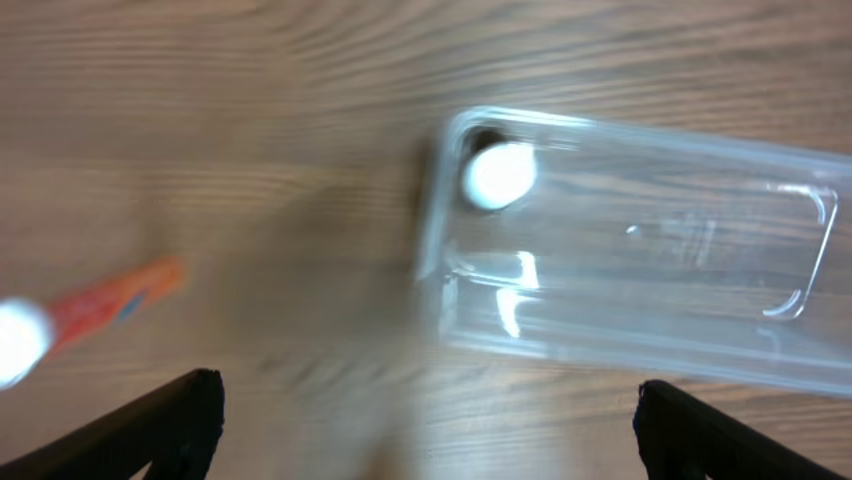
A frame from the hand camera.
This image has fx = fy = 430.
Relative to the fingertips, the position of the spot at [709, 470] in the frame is lower.
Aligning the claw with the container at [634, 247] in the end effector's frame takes 15.9 cm to the right and 7.8 cm down.
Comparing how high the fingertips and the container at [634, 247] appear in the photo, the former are lower.
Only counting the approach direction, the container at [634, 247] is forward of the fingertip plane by 22.6 cm.
